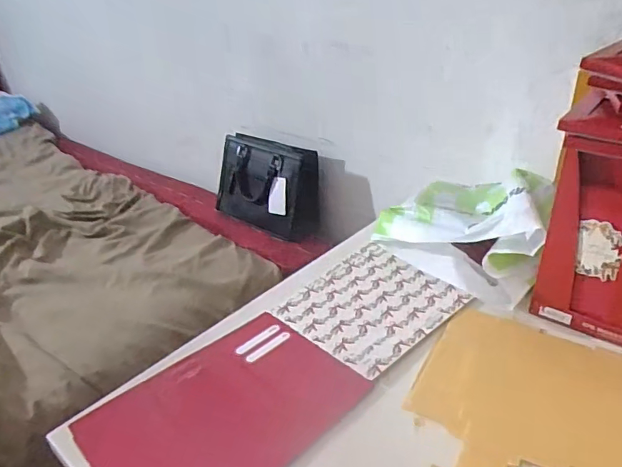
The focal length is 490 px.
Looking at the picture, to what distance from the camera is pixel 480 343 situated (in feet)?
1.89

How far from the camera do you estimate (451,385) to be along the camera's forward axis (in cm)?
53.1

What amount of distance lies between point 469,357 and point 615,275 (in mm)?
186

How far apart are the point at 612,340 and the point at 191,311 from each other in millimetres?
635

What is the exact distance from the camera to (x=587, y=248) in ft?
1.81

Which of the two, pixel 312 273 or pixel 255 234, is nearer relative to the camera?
pixel 312 273

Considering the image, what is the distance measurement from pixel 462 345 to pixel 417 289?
0.13 meters

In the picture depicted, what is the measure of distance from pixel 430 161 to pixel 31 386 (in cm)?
78.9

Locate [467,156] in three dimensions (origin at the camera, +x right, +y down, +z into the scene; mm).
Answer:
(291, -144, 903)

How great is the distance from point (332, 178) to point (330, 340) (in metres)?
0.58

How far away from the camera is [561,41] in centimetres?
73.9

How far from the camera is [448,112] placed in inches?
35.77

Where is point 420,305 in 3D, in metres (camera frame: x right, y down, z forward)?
(0.147, 0.096, 0.653)

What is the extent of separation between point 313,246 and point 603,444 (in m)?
0.77

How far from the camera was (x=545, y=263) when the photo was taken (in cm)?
59.5

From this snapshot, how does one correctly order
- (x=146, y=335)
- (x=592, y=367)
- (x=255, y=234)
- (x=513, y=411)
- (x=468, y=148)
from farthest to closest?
(x=255, y=234) → (x=468, y=148) → (x=146, y=335) → (x=592, y=367) → (x=513, y=411)

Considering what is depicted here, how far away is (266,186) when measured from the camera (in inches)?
43.43

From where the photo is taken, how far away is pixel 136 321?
2.784 ft

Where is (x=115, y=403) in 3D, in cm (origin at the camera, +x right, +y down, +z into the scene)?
(-21.6, 18.8, 53.8)

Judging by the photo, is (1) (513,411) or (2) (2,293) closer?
(1) (513,411)

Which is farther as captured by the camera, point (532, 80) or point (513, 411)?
point (532, 80)

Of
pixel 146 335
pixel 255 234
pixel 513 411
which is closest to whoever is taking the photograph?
pixel 513 411

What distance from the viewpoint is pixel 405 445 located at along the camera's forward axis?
46.8 cm
